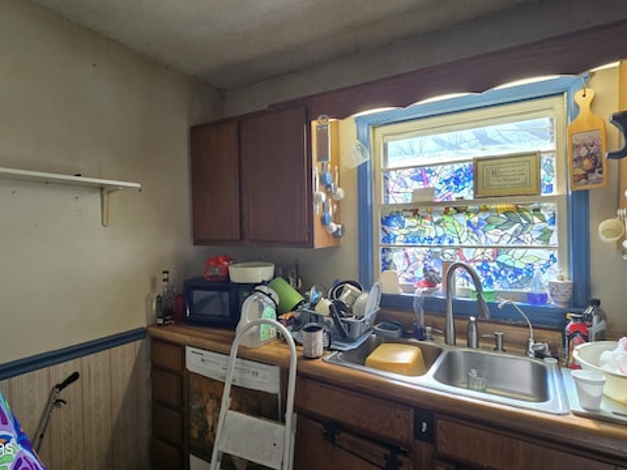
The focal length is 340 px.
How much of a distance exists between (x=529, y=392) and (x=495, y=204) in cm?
89

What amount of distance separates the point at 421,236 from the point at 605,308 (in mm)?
898

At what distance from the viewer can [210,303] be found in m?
2.05

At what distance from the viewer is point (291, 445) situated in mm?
1413

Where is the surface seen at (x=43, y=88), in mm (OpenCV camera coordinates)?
(-1276, -700, 1706)

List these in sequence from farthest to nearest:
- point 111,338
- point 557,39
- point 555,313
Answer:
point 111,338 → point 555,313 → point 557,39

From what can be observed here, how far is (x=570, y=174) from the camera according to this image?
1460 millimetres

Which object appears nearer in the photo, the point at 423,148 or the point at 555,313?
the point at 555,313

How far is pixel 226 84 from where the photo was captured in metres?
2.51

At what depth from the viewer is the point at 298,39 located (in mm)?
1932

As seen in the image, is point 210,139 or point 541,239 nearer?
point 541,239

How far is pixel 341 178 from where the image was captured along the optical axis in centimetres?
215

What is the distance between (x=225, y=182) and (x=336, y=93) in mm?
893

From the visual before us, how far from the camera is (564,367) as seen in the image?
1344 millimetres

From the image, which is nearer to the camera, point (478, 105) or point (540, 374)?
point (540, 374)

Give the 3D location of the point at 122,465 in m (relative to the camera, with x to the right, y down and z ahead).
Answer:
(-1.07, 1.29, 1.99)

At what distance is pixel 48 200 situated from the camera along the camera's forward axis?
5.67 ft

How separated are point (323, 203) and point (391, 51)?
952mm

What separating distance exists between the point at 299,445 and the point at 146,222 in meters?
1.50

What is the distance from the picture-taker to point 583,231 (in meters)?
1.49

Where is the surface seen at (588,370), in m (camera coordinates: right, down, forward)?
(0.95, 0.46, 1.13)

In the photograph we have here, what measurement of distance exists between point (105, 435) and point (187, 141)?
1782 millimetres

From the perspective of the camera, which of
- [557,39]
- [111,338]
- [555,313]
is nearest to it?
[557,39]
